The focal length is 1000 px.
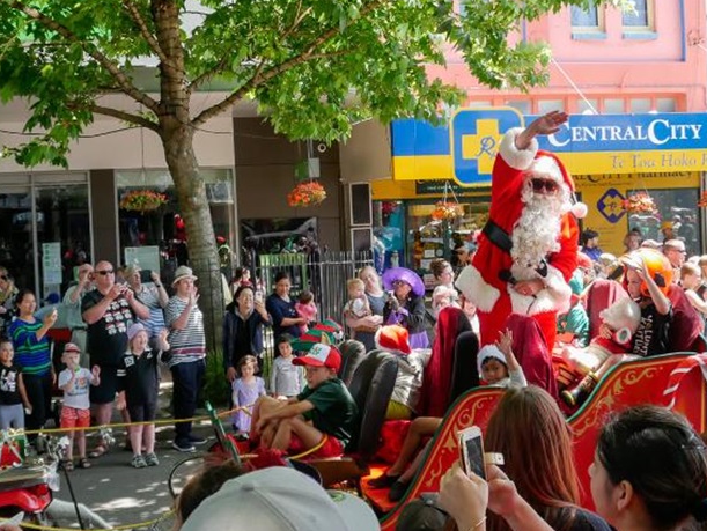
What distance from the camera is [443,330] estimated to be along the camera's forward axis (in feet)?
21.2

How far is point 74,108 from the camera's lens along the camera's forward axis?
1074cm

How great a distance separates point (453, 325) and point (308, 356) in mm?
1000

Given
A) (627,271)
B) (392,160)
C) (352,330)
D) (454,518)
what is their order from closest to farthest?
(454,518)
(627,271)
(352,330)
(392,160)

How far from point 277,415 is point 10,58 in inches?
213

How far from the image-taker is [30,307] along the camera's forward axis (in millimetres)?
9610

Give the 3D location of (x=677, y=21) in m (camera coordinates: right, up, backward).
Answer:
(6.59, 4.97, -20.39)

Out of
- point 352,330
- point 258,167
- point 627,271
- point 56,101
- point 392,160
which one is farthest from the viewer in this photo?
point 258,167

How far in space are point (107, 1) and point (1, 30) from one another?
1727 mm

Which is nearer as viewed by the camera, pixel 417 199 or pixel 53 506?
pixel 53 506

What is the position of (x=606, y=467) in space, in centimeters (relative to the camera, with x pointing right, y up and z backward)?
(60, -48, -242)

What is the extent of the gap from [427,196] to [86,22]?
9525 mm

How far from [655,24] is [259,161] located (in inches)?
347

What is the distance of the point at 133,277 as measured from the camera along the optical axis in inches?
457

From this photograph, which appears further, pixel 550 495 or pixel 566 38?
pixel 566 38

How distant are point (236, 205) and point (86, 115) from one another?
6.77 meters

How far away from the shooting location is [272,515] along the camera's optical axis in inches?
70.1

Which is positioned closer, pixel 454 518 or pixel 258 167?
pixel 454 518

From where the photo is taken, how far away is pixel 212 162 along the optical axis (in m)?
17.4

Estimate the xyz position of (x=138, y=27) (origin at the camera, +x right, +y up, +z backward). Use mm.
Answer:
(-2227, 2466, -10162)

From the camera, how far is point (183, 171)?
1052 centimetres

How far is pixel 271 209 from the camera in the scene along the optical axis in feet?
58.4

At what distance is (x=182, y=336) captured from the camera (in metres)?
10.1
